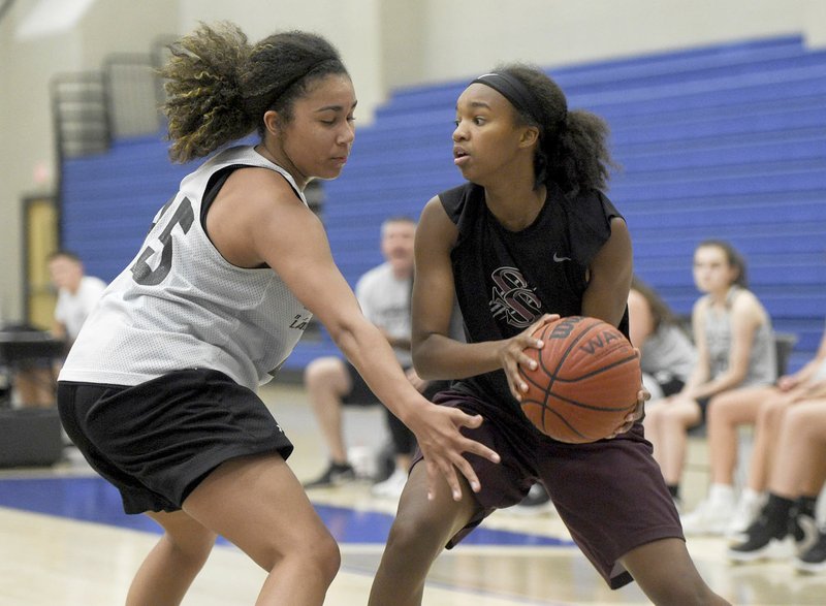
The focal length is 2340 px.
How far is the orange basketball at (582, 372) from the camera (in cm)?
483.5
